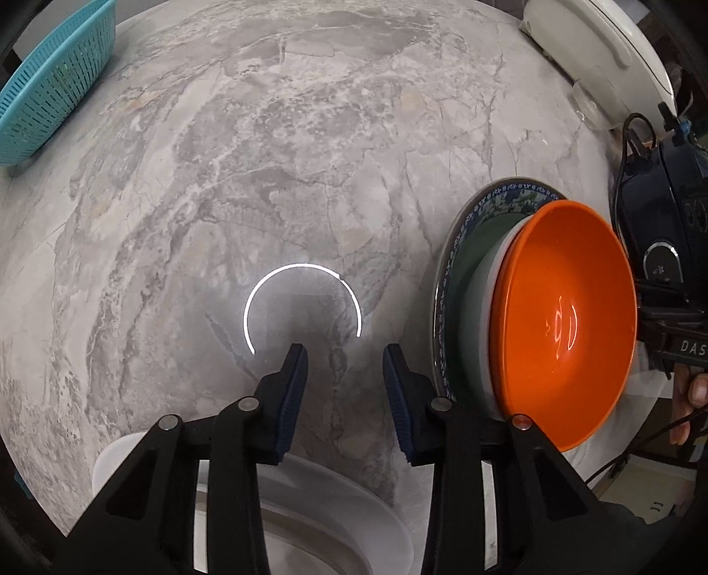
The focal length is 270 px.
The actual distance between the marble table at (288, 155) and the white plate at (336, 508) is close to 0.19 m.
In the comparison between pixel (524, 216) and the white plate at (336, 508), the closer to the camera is the white plate at (336, 508).
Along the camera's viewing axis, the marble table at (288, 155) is 0.15 m out.
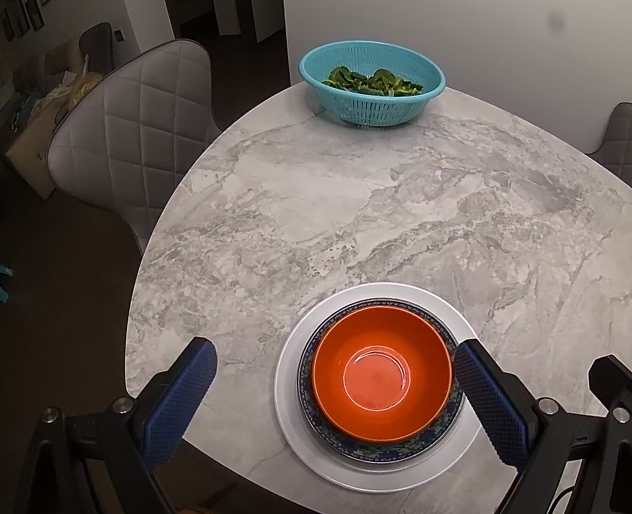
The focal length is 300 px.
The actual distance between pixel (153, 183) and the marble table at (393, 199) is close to 0.53 m.
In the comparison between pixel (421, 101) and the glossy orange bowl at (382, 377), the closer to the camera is the glossy orange bowl at (382, 377).
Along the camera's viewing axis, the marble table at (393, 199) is 0.40 m out.
